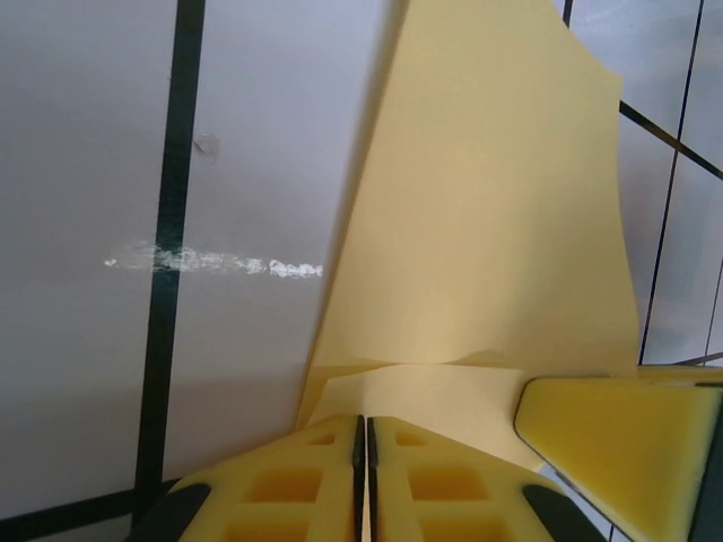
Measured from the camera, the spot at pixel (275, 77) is 7.4cm away.
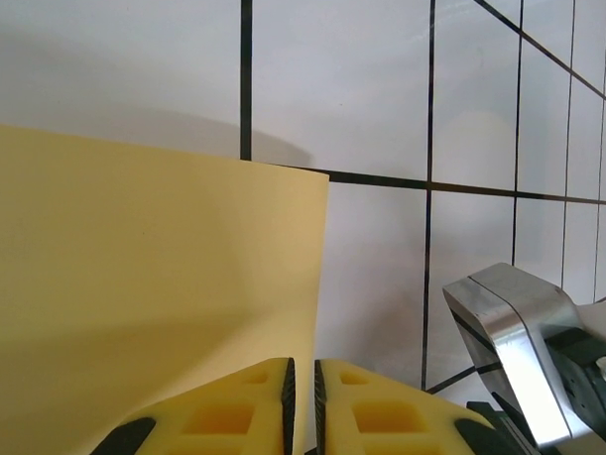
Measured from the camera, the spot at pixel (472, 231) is 21.2cm away.
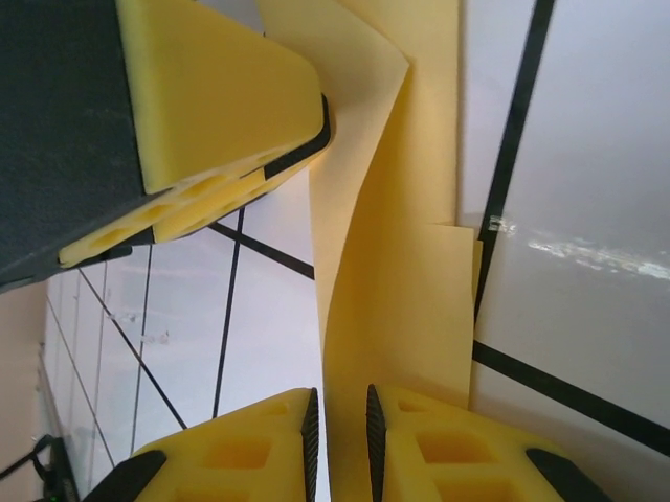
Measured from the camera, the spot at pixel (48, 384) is 55.5cm away.
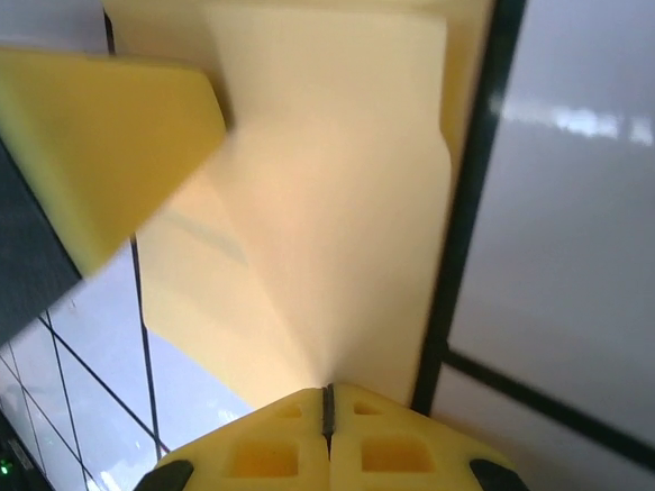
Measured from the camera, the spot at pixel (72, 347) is 21.2cm away.
